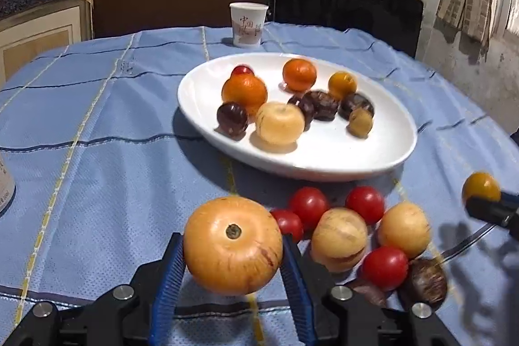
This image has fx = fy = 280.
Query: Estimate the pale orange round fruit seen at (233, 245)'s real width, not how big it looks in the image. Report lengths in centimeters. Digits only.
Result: 3.9
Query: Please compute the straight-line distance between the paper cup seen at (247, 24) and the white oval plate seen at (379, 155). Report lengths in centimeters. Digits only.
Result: 35.2
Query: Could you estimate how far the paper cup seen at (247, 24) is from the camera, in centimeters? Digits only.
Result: 45.8
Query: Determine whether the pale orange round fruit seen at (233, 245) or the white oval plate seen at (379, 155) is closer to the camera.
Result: pale orange round fruit
